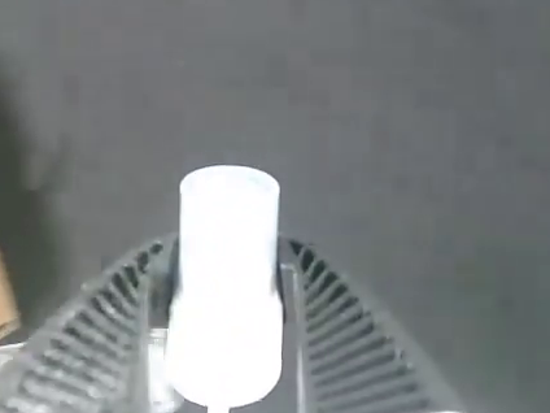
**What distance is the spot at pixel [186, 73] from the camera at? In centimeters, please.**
Roughly 29.6 centimetres.

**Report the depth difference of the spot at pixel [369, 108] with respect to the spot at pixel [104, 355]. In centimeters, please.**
19.9 centimetres farther.

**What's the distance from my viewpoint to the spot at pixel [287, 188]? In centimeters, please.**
Roughly 29.9 centimetres from the viewpoint.

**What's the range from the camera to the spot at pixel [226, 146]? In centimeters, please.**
It's about 29.8 centimetres away.

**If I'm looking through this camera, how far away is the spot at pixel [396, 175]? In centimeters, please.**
I'd estimate 29.7 centimetres.

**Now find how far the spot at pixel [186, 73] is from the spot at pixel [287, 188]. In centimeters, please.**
The distance is about 7.9 centimetres.

